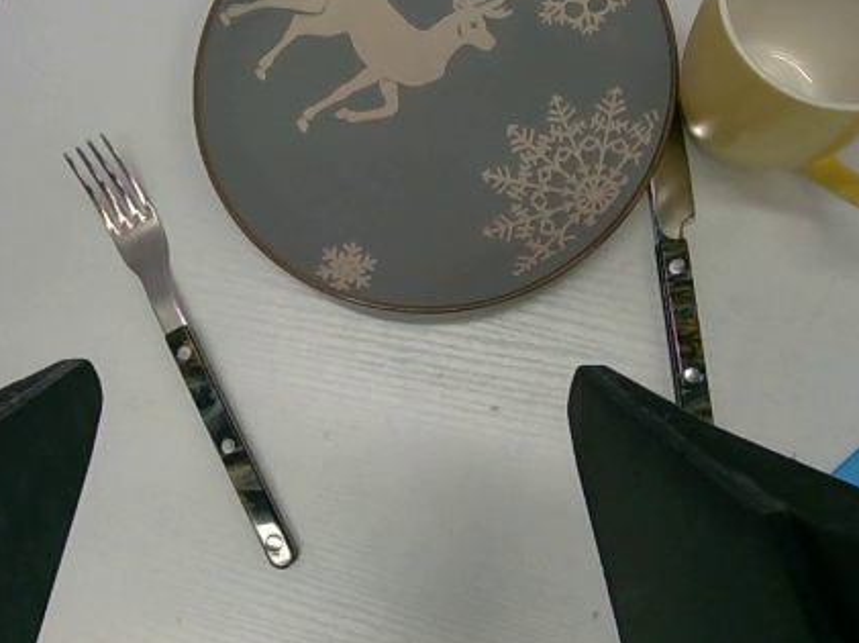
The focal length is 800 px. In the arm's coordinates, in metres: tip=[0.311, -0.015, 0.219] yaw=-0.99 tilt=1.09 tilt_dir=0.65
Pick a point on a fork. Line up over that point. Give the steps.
Fork: at (184, 360)
Where the gripper would land: (408, 422)
Offset right in the picture ≈ -0.100 m
Offset up in the picture ≈ 0.028 m
Picture right, in the arm's axes = (cos(yaw), sin(yaw)) = (cos(-0.99), sin(-0.99)) = (0.549, -0.836)
Picture up, in the arm's axes = (-sin(yaw), cos(yaw)) = (0.836, 0.549)
Move = offset right × picture right + offset up × picture up = -0.100 × (0.549, -0.836) + 0.028 × (0.836, 0.549) = (-0.031, 0.099) m
New position = tip + move = (0.311, -0.015) + (-0.031, 0.099) = (0.280, 0.084) m
Length of the move = √((-0.031)² + 0.099²) = 0.104 m
Lined up before moving (within 0.02 m)? 0.104 ≥ 0.02, so no
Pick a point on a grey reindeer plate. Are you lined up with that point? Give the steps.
Grey reindeer plate: at (433, 82)
Where the gripper would land: (408, 422)
Offset right in the picture ≈ 0.014 m
Offset up in the picture ≈ 0.154 m
Picture right, in the arm's axes = (cos(yaw), sin(yaw)) = (cos(-0.99), sin(-0.99)) = (0.549, -0.836)
Picture up, in the arm's axes = (-sin(yaw), cos(yaw)) = (0.836, 0.549)
Move = offset right × picture right + offset up × picture up = 0.014 × (0.549, -0.836) + 0.154 × (0.836, 0.549) = (0.136, 0.073) m
New position = tip + move = (0.311, -0.015) + (0.136, 0.073) = (0.447, 0.058) m
Length of the move = √(0.136² + 0.073²) = 0.154 m
Lined up (within 0.02 m)? 0.154 ≥ 0.02, so no
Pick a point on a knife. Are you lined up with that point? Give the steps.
Knife: at (678, 307)
Where the gripper would land: (408, 422)
Offset right in the picture ≈ 0.114 m
Offset up in the picture ≈ 0.047 m
Picture right, in the arm's axes = (cos(yaw), sin(yaw)) = (cos(-0.99), sin(-0.99)) = (0.549, -0.836)
Picture up, in the arm's axes = (-sin(yaw), cos(yaw)) = (0.836, 0.549)
Move = offset right × picture right + offset up × picture up = 0.114 × (0.549, -0.836) + 0.047 × (0.836, 0.549) = (0.102, -0.070) m
New position = tip + move = (0.311, -0.015) + (0.102, -0.070) = (0.413, -0.085) m
Length of the move = √(0.102² + (-0.070)²) = 0.124 m
Lined up (within 0.02 m)? 0.124 ≥ 0.02, so no
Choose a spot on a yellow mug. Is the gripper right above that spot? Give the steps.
Yellow mug: at (841, 19)
Where the gripper would land: (408, 422)
Offset right in the picture ≈ 0.168 m
Offset up in the picture ≈ 0.147 m
Picture right, in the arm's axes = (cos(yaw), sin(yaw)) = (cos(-0.99), sin(-0.99)) = (0.549, -0.836)
Picture up, in the arm's axes = (-sin(yaw), cos(yaw)) = (0.836, 0.549)
Move = offset right × picture right + offset up × picture up = 0.168 × (0.549, -0.836) + 0.147 × (0.836, 0.549) = (0.215, -0.060) m
New position = tip + move = (0.311, -0.015) + (0.215, -0.060) = (0.526, -0.075) m
Length of the move = √(0.215² + (-0.060)²) = 0.223 m
Lined up (within 0.02 m)? 0.223 ≥ 0.02, so no
